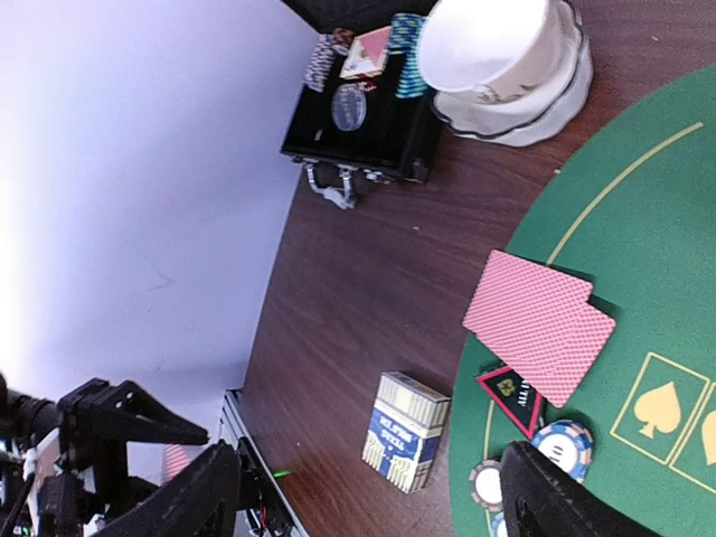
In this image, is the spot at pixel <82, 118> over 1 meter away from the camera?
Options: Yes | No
No
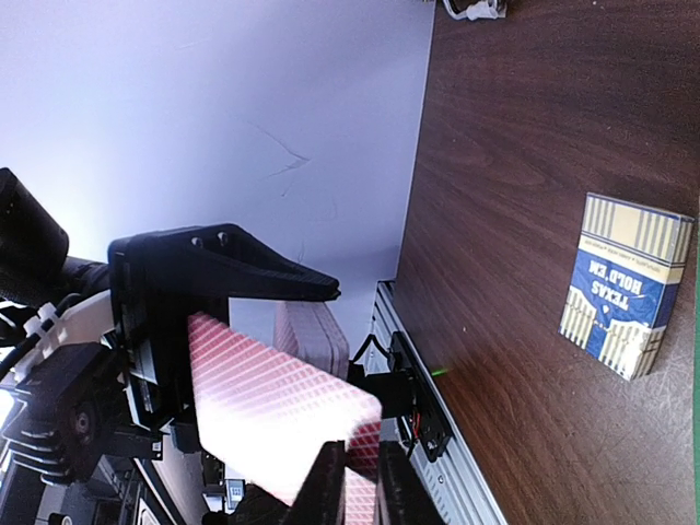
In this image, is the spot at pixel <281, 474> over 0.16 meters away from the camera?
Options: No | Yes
No
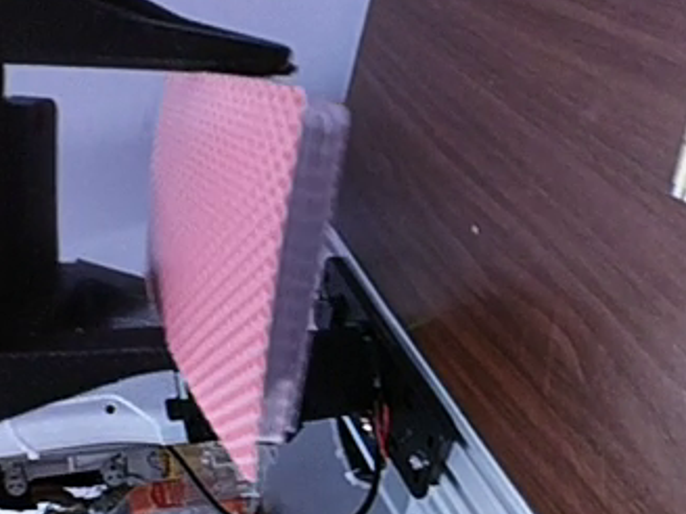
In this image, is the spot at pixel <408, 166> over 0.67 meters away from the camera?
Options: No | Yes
No
